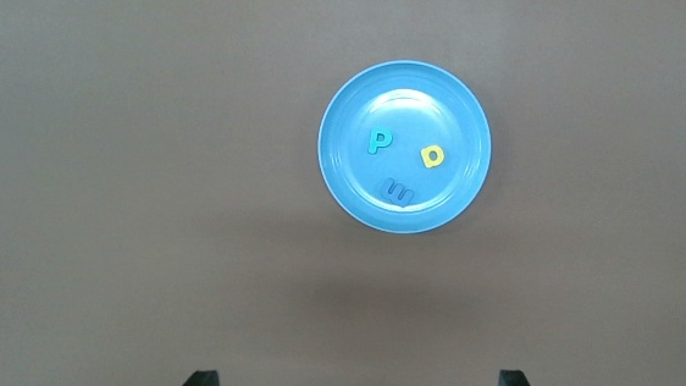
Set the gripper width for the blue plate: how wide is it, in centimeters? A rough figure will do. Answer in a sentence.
The span of the blue plate from edge to edge is 20 centimeters.
